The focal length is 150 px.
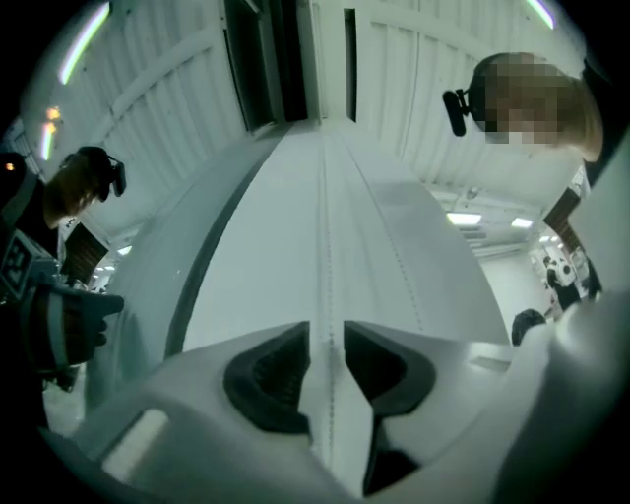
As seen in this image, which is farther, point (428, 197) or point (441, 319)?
point (428, 197)

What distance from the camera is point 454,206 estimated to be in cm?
147.7

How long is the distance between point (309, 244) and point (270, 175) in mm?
207

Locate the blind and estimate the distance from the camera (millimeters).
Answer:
(295, 225), 176 millimeters

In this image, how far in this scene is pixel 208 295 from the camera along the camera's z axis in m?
0.13

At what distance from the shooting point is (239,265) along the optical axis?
148 mm

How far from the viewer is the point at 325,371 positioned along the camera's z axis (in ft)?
0.33

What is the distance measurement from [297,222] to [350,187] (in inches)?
4.50

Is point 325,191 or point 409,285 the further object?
point 325,191

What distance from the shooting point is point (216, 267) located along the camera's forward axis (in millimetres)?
148

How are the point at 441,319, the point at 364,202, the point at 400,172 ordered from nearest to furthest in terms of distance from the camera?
the point at 441,319
the point at 364,202
the point at 400,172

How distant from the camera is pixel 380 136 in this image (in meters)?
1.09

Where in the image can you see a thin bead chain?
[330,287]

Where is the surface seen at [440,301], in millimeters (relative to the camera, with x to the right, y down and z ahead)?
(124, 53, 122)

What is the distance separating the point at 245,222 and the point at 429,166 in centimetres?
193.5

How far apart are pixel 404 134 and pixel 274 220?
1.59 meters

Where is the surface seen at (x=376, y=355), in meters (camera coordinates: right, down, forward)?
(0.028, 0.053, 0.062)

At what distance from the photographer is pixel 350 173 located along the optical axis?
252 mm

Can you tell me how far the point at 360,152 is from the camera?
12.79 inches
